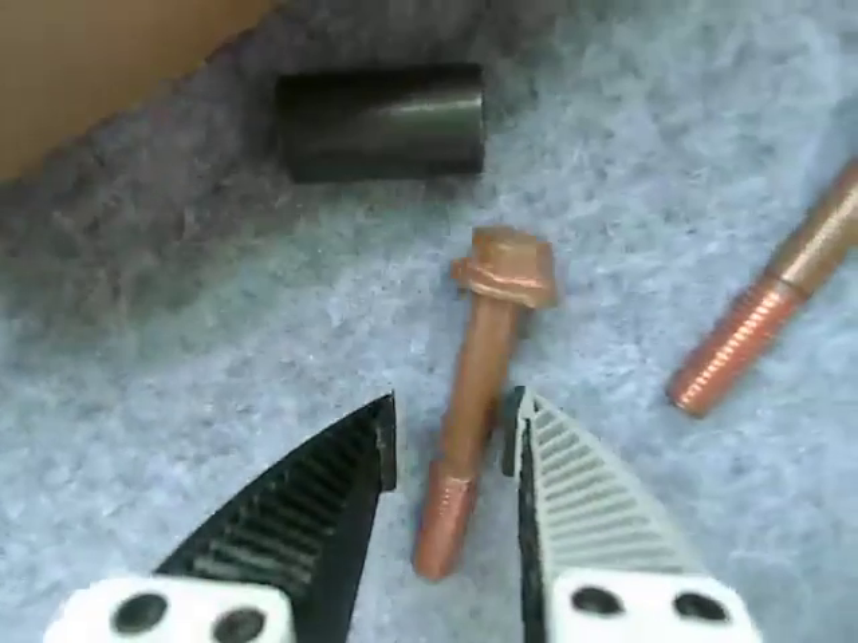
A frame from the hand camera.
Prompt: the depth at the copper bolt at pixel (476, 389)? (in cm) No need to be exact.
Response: 11 cm

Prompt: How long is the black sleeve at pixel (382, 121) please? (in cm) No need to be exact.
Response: 3 cm

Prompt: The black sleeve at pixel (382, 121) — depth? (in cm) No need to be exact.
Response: 9 cm

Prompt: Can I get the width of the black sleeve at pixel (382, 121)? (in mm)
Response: 16 mm

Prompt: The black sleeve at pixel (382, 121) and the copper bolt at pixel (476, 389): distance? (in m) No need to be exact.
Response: 0.05 m

